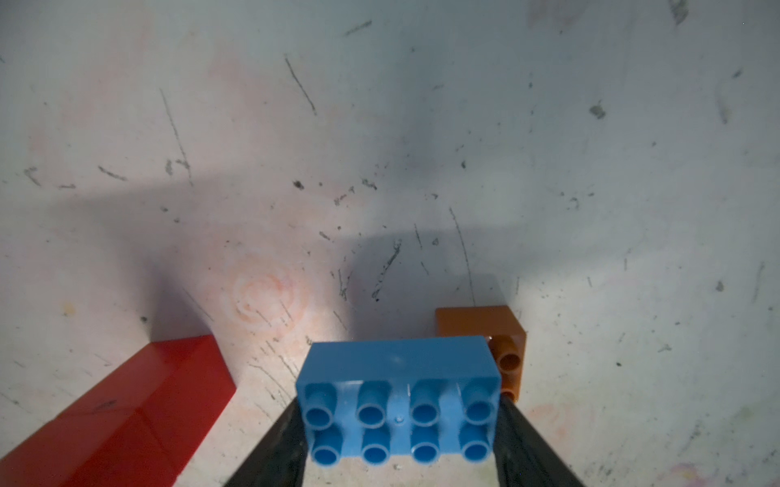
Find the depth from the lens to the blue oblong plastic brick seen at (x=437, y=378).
Approx. 8.1 cm.

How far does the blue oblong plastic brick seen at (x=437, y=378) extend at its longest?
Approx. 5.9 cm.

